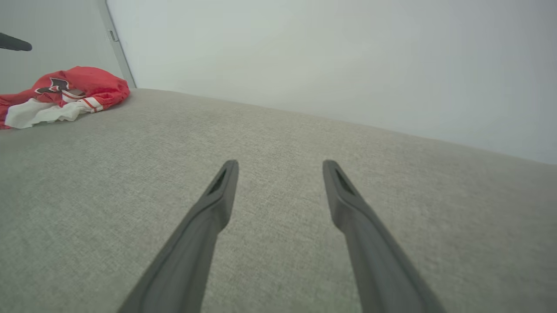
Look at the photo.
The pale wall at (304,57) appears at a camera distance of 47.9 cm.
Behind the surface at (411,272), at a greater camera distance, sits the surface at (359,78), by 39.3 cm.
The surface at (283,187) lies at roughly 18.7 cm from the camera.
